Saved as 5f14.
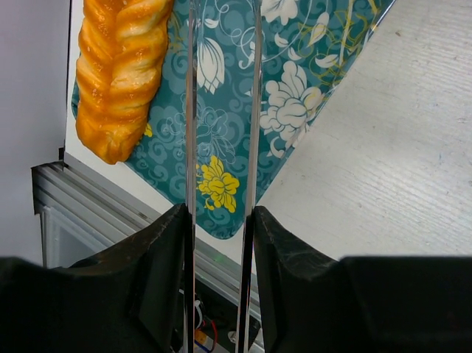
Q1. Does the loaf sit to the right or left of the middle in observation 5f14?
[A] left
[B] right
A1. [A] left

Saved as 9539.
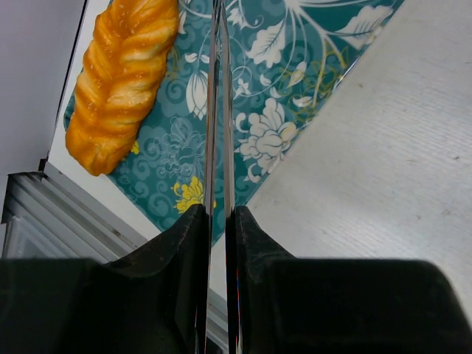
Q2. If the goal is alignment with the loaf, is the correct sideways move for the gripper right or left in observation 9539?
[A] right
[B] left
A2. [B] left

